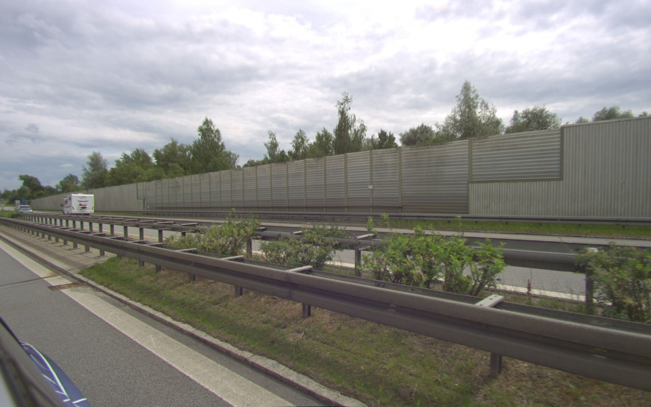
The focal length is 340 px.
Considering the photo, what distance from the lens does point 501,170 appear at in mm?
16735

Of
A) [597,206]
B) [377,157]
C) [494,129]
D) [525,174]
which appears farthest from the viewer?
[494,129]

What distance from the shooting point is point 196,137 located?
49944 mm

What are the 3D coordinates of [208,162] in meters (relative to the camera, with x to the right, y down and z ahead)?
(-16.73, -5.69, 50.26)

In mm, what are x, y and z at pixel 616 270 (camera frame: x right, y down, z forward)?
(2268, 506, 2594)

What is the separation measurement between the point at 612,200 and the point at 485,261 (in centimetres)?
1502

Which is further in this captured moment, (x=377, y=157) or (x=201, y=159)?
(x=201, y=159)

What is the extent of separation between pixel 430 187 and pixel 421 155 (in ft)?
6.12

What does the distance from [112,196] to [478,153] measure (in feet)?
196

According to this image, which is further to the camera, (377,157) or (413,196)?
(377,157)

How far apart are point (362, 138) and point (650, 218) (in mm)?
29572

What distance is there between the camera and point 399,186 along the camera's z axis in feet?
66.3

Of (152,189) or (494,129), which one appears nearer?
(494,129)

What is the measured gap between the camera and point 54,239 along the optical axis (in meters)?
12.4

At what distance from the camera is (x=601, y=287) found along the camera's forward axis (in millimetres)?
2842

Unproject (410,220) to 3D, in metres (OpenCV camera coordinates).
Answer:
(4.88, 0.96, 18.29)

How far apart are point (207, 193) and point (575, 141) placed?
30721mm

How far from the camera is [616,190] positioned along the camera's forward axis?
14.0 metres

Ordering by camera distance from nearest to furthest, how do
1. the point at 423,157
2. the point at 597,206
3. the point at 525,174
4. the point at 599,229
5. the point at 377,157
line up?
the point at 599,229 → the point at 597,206 → the point at 525,174 → the point at 423,157 → the point at 377,157

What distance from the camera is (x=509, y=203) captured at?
16474mm

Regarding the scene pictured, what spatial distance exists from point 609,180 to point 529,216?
327 cm

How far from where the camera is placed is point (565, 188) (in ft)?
49.4

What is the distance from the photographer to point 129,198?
52.6 meters
